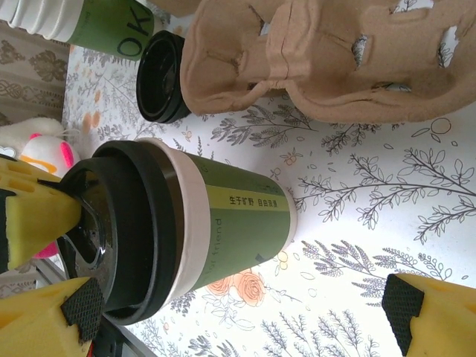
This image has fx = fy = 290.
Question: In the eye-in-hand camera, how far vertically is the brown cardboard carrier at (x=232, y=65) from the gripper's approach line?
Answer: up: 54 mm

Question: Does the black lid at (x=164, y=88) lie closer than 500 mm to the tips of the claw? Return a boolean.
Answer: true

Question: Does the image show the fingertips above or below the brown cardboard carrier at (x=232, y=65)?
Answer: below

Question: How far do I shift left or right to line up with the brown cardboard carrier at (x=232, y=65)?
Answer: left: 6 mm

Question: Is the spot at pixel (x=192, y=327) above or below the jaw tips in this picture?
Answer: below

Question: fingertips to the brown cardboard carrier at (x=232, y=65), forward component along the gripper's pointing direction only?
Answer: about 204 mm

